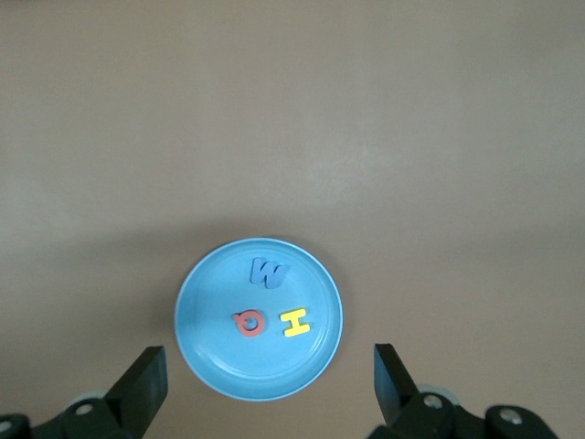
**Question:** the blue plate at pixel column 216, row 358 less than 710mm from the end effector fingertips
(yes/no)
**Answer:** yes

